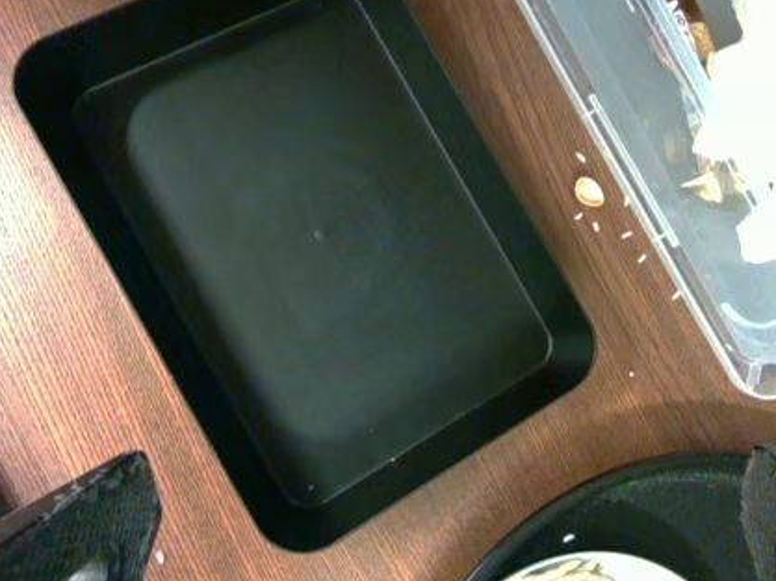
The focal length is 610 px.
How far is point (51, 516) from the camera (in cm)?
7.1
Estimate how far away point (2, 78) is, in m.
0.31
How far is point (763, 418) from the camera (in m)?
0.37
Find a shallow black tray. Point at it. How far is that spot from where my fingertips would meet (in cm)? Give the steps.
Where the fingertips would meet: pixel (448, 481), depth ≈ 9.5 cm
Shallow black tray: pixel (327, 255), depth ≈ 33.0 cm
Forward = object depth - fingertip depth = 33.0 - 9.5 = 23.5 cm
Right of the fingertips ≈ -6.9 cm
Down from the fingertips ≈ -4.1 cm
Total distance = sqrt(forward^2 + right^2 + down^2) = sqrt(23.5^2 + (-6.9)^2 + (-4.1)^2) = 24.8 cm
